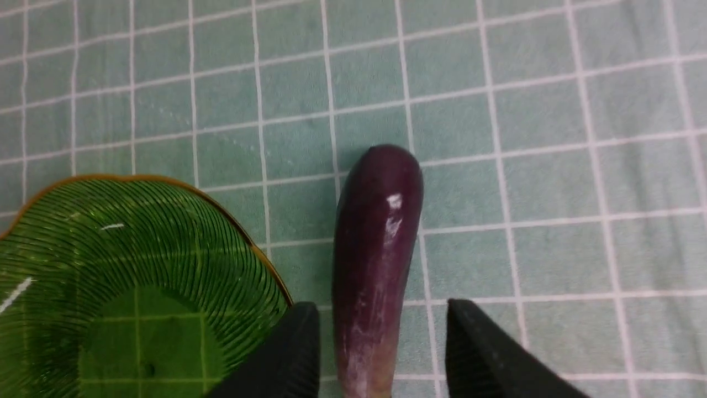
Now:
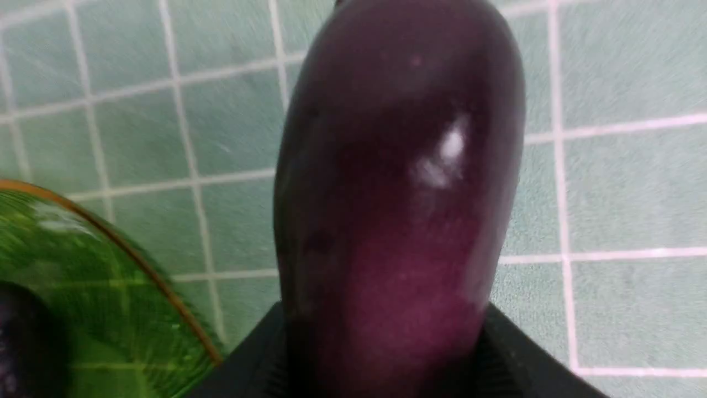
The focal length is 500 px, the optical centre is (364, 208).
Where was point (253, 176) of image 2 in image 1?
[305, 179]
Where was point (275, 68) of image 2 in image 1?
[327, 117]
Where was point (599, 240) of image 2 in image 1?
[523, 218]
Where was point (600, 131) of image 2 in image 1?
[520, 154]
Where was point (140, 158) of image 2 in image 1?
[229, 171]
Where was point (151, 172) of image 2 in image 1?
[236, 180]
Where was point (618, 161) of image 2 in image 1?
[531, 171]
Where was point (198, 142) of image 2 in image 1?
[271, 161]
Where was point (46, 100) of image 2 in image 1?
[163, 132]
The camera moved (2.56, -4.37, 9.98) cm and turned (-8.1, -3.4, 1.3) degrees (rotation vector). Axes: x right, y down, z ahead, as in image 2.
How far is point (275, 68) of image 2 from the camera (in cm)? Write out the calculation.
Match in image 1: (327, 117)
Lens distortion: small
Corrected for the turn = (327, 117) rotated by (8.1, 3.4, -1.3) degrees = (353, 42)
Disparity in x = 353 - 275 = 78 px
Pixels from centre = 353 - 364 = -11 px
Depth = (focal length * move right - pixels from centre * move ahead) / disparity = (500 * 2.56 - (-11) * 9.98) / 78 = (1280 - (-109.78)) / 78 = 1389.78 / 78 = 17.8 cm
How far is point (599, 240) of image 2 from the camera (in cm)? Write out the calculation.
Match in image 1: (523, 218)
Lens distortion: small
Corrected for the turn = (523, 218) rotated by (8.1, 3.4, -1.3) degrees = (557, 142)
Disparity in y = 142 - 240 = -98 px
Pixels from centre = 142 - 208 = -66 px
Depth = (focal length * move down - pixels from centre * move ahead) / disparity = (500 * (-4.37) - (-66) * 9.98) / (-98) = (-2185 - (-658.68)) / (-98) = -1526.32 / (-98) = 15.6 cm
